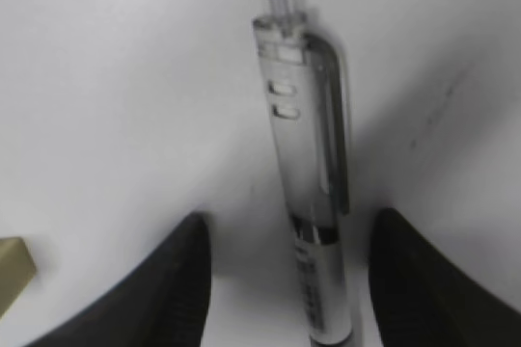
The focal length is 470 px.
(1) the grey pen @ (300, 65) less than 8 cm from the end effector fingertips
Write 1 for yes and 0 for no.
Solution: 1
